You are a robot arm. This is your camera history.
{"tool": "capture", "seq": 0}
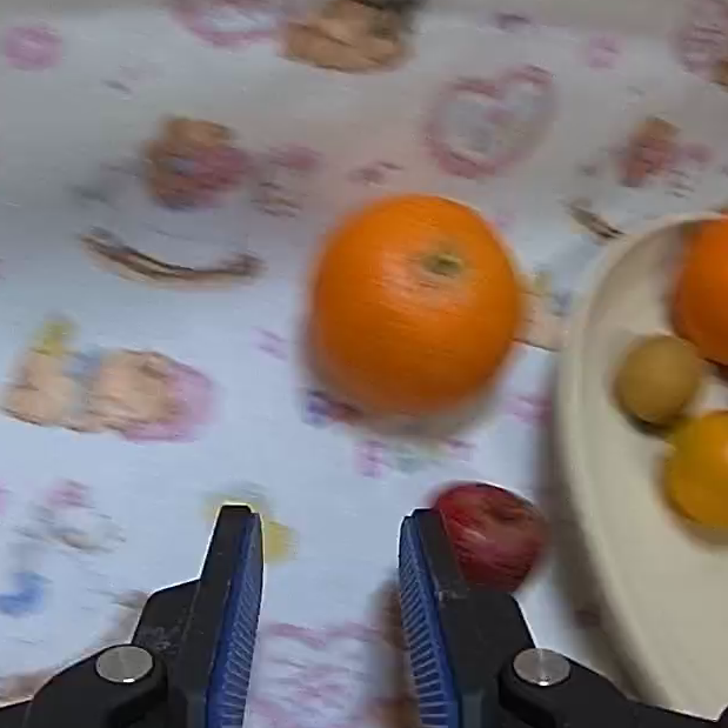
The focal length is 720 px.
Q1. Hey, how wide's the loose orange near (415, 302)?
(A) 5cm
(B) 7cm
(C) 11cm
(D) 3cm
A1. A

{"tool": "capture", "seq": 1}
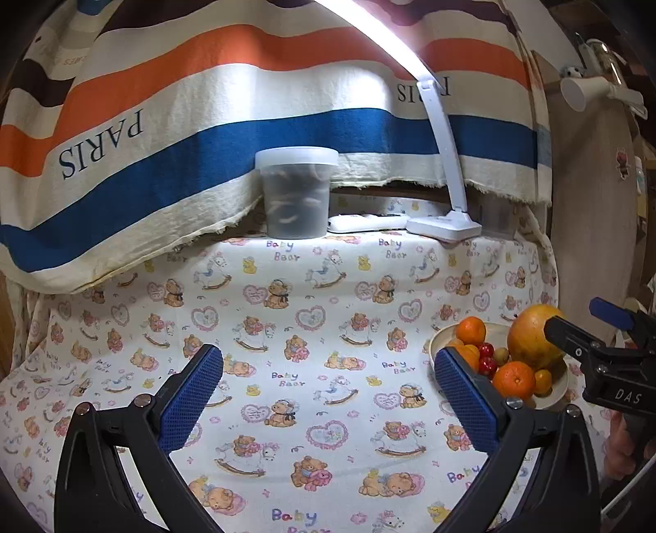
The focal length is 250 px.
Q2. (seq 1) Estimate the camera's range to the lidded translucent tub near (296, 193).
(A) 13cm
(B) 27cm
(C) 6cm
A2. B

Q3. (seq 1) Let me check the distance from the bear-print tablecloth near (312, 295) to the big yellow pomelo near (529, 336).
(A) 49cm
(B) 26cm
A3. B

